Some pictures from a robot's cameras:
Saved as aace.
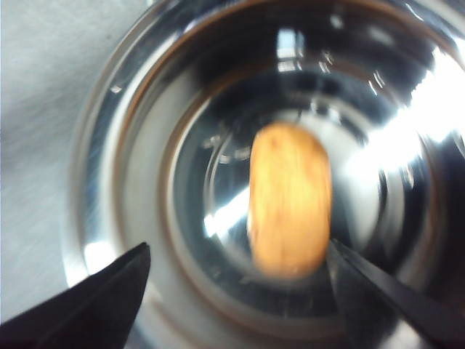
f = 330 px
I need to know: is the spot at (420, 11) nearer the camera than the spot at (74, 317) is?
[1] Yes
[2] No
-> 2
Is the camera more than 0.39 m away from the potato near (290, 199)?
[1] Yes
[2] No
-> 2
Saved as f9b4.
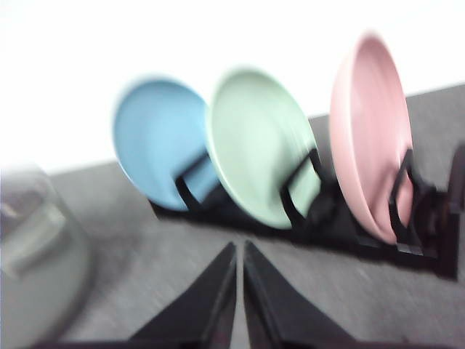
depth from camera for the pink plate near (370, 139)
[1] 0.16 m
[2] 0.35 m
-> 2
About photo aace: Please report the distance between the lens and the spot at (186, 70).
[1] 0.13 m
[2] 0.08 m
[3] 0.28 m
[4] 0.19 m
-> 4
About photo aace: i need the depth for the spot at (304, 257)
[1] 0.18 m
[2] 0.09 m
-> 1
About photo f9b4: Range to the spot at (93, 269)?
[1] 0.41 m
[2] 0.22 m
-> 1
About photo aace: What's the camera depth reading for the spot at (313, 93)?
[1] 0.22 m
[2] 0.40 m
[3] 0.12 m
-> 1
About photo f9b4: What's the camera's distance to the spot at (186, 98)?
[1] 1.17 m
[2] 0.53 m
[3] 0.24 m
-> 2
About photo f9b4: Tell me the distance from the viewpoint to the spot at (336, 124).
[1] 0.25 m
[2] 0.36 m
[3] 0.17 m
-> 1
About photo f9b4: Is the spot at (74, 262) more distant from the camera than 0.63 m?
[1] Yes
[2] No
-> 2
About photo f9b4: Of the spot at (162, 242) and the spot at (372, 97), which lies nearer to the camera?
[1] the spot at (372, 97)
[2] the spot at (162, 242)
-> 1
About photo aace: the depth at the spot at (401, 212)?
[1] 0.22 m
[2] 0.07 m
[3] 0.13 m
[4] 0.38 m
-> 1
